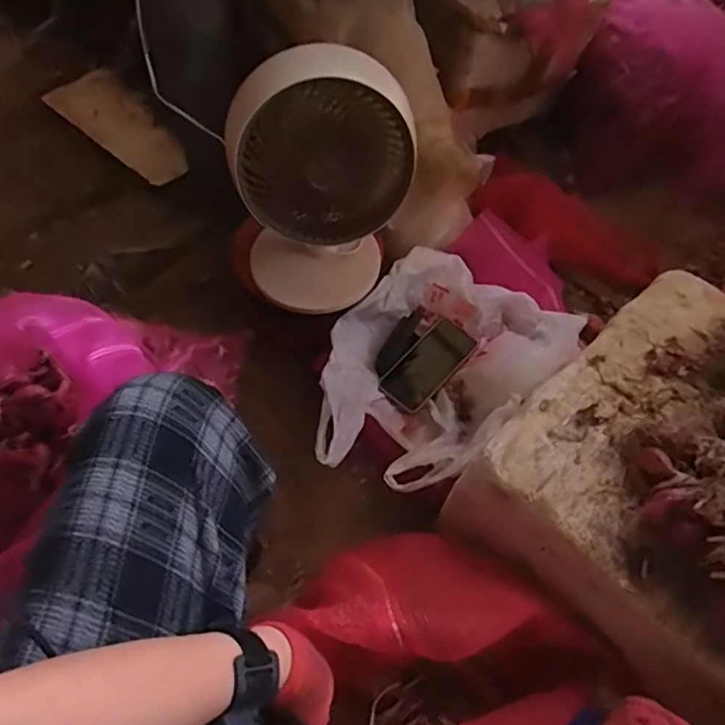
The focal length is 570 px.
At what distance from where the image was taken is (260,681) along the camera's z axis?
1.331 ft

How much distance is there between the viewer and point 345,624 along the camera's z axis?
1.701ft

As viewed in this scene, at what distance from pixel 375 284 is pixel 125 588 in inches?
24.43

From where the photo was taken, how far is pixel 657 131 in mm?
1240

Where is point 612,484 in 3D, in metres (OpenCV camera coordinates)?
(0.249, 0.122, 0.569)

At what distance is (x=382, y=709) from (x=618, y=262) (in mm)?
931

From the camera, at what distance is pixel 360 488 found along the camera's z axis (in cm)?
88.0

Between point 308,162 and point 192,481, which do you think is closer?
point 192,481

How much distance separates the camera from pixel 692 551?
492 millimetres

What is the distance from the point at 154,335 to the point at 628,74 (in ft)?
3.82

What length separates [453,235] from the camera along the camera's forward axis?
1019 millimetres

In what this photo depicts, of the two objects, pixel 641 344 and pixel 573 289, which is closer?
pixel 641 344

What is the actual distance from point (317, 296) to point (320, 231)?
0.480ft

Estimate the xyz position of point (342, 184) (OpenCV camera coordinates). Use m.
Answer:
(-0.025, -0.232, 0.744)

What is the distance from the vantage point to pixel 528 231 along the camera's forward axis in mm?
1035

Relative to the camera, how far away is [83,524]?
16.94 inches

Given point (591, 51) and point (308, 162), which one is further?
point (591, 51)

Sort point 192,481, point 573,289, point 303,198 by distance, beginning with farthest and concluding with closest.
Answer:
point 573,289 > point 303,198 > point 192,481

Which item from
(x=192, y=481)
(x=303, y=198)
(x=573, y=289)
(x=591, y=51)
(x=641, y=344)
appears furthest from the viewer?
(x=591, y=51)

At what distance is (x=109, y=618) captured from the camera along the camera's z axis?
40.6 cm

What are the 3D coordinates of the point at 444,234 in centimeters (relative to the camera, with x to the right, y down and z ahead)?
(14.6, -22.7, 100.9)

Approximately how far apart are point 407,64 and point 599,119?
0.68 m

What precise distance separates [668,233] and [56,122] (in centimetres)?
145.4
